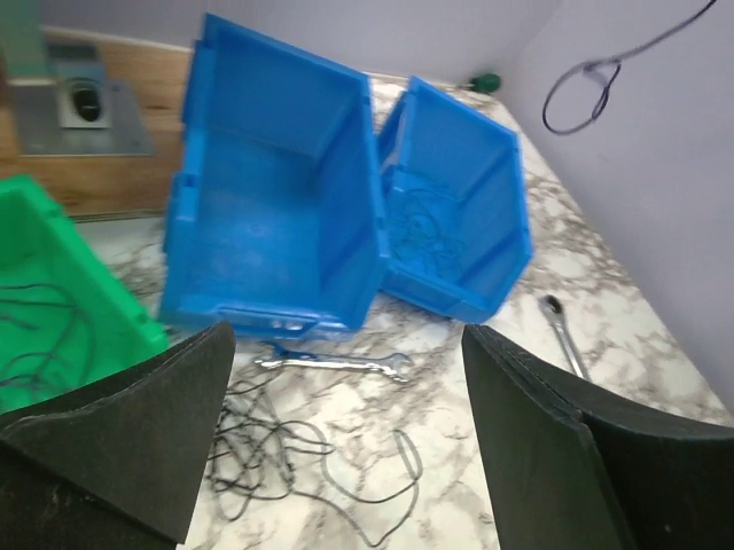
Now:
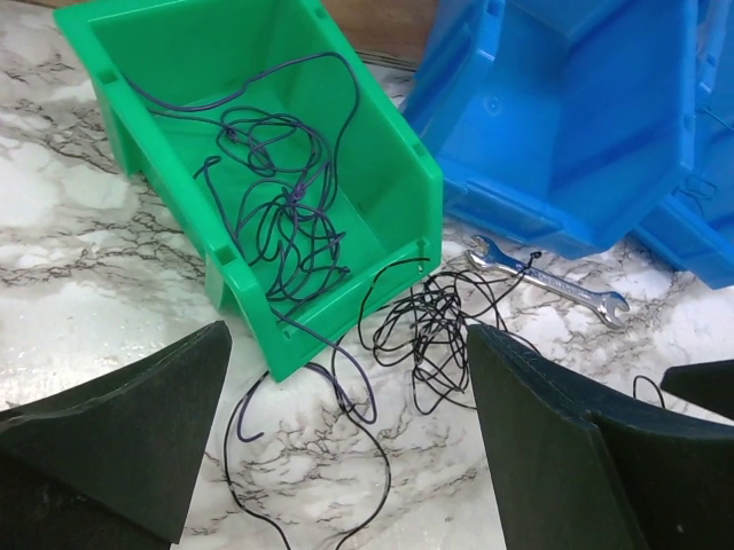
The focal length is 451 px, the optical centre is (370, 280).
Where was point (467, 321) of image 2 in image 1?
[261, 420]
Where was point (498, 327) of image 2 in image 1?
[293, 416]
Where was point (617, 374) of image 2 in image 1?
[415, 422]
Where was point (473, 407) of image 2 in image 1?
[283, 495]
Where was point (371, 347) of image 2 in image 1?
hidden
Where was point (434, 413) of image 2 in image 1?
[244, 515]
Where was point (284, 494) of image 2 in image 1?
out of view
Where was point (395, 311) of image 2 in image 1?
hidden
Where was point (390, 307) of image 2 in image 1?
hidden
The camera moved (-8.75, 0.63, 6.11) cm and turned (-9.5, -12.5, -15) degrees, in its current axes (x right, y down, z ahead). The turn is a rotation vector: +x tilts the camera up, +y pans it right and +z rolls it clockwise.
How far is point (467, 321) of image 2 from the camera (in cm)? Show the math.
Match in image 1: (261, 420)
Lens distortion: small
Without the rotation = (261, 420) rotated by (9.5, 12.5, 15) degrees = (342, 321)
Disparity in x = 342 - 467 = -125 px
Pixels from centre = 342 - 370 = -28 px
Depth = (focal length · move right - pixels from centre · move ahead) / disparity = (451 · (-8.75) - (-28) · 6.11) / (-125) = (-3946.25 - (-171.08)) / (-125) = -3775.17 / (-125) = 30.2 cm
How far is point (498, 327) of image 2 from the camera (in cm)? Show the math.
Match in image 1: (293, 416)
Lens distortion: small
Without the rotation = (293, 416) rotated by (9.5, 12.5, 15) degrees = (371, 326)
Disparity in x = 371 - 498 = -127 px
Pixels from centre = 371 - 370 = 1 px
Depth = (focal length · move right - pixels from centre · move ahead) / disparity = (451 · (-8.75) - 1 · 6.11) / (-127) = (-3946.25 - 6.11) / (-127) = -3952.36 / (-127) = 31.1 cm
